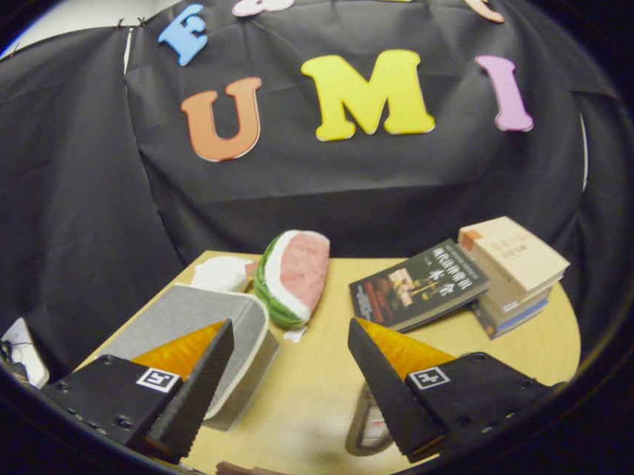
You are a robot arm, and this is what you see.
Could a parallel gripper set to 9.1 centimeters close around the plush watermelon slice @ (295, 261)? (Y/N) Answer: N.
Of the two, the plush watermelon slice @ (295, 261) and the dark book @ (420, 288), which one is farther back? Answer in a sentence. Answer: Between the plush watermelon slice @ (295, 261) and the dark book @ (420, 288), the object deeper in the scene is the plush watermelon slice.
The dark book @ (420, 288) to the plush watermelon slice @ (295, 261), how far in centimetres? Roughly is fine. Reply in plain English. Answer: Straight-line distance, the dark book @ (420, 288) to the plush watermelon slice @ (295, 261): 26 centimeters.
